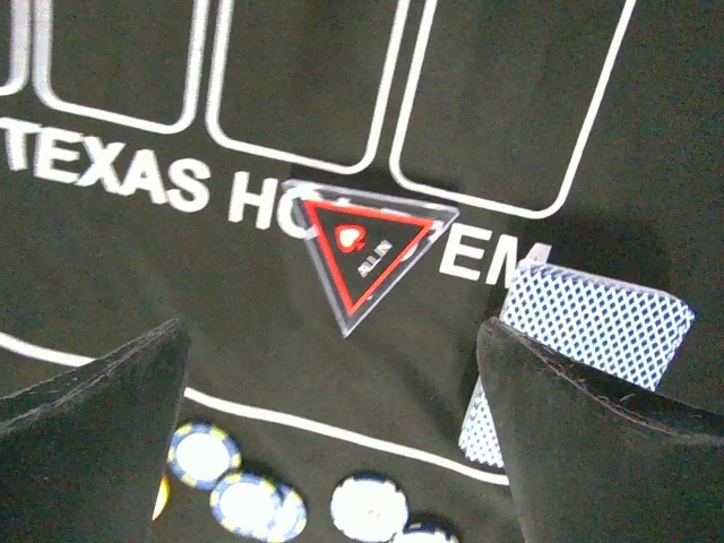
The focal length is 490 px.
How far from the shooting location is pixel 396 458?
24.3cm

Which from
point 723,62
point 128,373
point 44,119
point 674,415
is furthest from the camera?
point 44,119

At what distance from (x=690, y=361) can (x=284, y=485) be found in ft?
0.66

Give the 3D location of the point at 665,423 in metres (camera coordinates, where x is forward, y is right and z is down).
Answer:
(0.074, 0.045, 0.023)

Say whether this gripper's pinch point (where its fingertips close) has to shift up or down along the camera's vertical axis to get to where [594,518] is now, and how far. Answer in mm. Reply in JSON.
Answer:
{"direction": "down", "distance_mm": 24}

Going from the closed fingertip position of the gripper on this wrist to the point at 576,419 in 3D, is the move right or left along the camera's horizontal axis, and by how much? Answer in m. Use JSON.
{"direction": "right", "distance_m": 0.048}

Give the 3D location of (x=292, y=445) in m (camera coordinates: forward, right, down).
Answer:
(0.247, -0.036, 0.089)

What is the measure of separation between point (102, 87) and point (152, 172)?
0.134 ft

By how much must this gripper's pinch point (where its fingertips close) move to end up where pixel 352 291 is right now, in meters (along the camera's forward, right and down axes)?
(0.061, 0.005, -0.010)

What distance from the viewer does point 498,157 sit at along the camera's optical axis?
197 millimetres

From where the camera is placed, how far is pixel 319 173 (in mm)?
205

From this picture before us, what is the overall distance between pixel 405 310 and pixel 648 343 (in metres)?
0.10

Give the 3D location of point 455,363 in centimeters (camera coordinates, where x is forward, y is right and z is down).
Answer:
(22.5, 4.2, 4.2)

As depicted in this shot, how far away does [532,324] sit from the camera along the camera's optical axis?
197 millimetres

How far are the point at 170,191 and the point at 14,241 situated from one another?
0.09 metres

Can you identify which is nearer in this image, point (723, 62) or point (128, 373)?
point (128, 373)

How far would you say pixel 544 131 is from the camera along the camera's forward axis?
0.19 metres

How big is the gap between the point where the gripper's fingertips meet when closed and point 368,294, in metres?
0.06

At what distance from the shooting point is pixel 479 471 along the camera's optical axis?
0.24 meters

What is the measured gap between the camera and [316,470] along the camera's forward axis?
0.25 m

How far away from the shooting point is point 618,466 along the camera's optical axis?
0.254ft

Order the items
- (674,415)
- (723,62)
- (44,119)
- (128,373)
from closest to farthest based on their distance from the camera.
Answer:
(674,415) → (128,373) → (723,62) → (44,119)

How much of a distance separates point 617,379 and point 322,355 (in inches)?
5.90

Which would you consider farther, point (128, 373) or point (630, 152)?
point (630, 152)

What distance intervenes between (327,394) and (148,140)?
14.2 cm

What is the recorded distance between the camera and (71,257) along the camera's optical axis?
22.7 centimetres

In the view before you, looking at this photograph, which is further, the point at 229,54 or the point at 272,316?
the point at 272,316
